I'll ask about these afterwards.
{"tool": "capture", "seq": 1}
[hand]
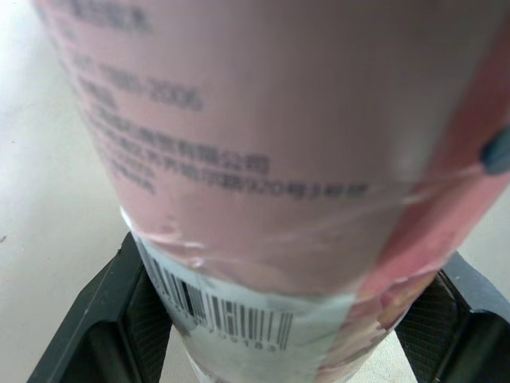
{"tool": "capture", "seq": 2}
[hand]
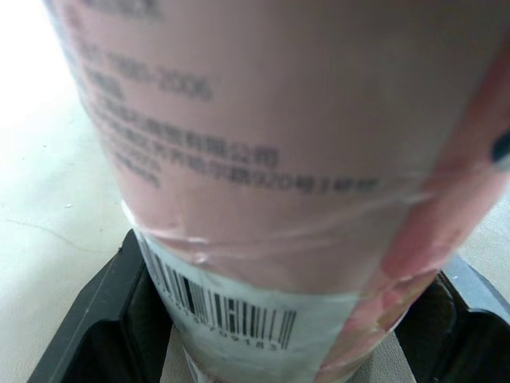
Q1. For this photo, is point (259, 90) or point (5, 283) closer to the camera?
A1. Point (259, 90)

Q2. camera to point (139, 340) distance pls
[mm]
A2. 62 mm

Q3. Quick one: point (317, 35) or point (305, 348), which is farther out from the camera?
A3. Point (305, 348)

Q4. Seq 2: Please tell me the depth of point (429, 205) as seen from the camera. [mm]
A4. 47 mm

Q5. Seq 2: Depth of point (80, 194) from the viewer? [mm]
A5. 117 mm

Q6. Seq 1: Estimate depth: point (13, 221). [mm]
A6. 124 mm

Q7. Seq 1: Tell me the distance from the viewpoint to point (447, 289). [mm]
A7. 62 mm

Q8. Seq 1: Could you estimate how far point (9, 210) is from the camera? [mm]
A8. 126 mm

